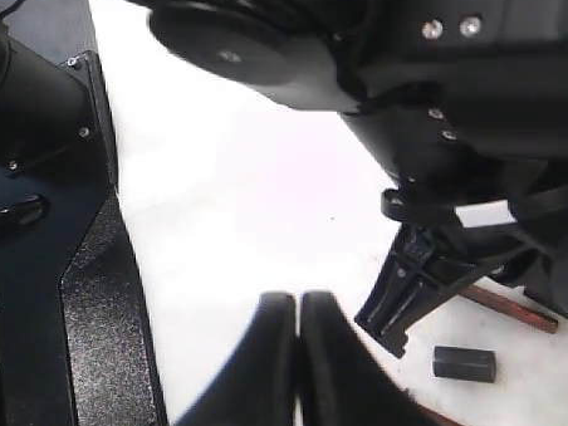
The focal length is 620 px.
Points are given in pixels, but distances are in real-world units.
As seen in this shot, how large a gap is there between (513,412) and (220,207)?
231mm

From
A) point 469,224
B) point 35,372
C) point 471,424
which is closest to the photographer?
point 469,224

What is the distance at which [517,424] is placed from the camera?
35.3cm

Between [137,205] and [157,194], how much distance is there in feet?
0.06

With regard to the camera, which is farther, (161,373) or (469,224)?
(161,373)

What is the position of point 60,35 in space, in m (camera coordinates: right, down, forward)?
(-0.200, -0.159, 0.550)

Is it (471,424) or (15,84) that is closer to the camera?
(471,424)

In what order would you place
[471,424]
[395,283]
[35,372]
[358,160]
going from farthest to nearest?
[35,372] → [358,160] → [471,424] → [395,283]

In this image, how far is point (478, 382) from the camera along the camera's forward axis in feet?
1.20

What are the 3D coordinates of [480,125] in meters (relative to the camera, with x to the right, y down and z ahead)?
(0.053, -0.024, 0.163)

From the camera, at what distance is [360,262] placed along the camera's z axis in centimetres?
40.6

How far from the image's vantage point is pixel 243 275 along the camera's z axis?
435mm

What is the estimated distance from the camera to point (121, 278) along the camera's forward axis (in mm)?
469

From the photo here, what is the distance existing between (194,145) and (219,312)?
12.9cm

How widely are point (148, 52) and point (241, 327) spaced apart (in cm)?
24.3

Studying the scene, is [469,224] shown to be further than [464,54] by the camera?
Yes

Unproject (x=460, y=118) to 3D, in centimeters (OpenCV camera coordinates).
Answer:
(4.8, -2.5, 16.4)

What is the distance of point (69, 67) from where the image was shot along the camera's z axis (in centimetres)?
52.5

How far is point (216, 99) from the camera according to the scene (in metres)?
0.48

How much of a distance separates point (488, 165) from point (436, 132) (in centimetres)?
2.5

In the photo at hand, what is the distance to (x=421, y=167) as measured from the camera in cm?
22.1

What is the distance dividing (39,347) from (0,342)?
0.04 metres

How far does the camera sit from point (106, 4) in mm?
540
